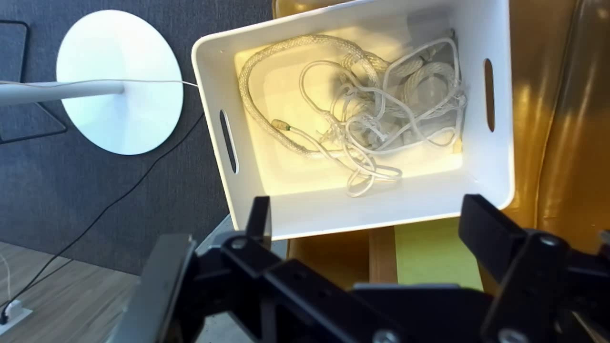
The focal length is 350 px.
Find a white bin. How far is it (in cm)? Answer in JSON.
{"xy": [388, 25], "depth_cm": 56.1}
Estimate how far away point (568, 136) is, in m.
0.553
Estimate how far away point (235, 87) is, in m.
0.596
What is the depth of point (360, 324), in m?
0.074
